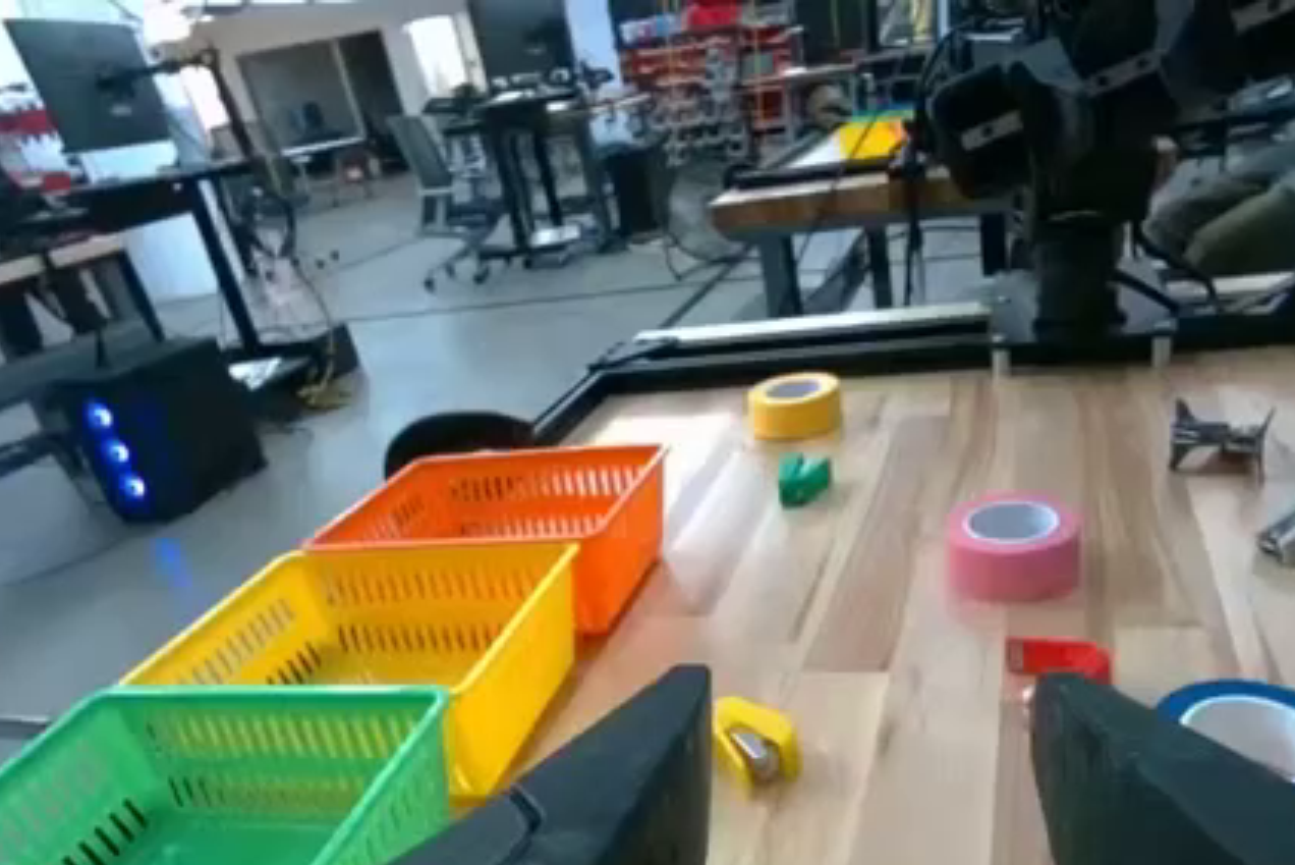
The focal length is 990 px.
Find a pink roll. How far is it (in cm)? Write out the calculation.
Location: (1012, 533)
Edges: (951, 548), (1079, 548)
Size in the image = 1079 - 951 = 128 px
Actual size ≈ 5.6 cm
Distance = focal length × actual size / size in the image = 990 × 5.6 / 128 = 43.3 cm
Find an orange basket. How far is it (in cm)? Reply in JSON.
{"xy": [572, 493], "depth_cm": 53.7}
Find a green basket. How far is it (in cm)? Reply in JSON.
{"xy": [200, 796], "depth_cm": 37.2}
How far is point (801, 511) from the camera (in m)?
0.56
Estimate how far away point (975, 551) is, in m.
0.44
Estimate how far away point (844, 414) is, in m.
0.68
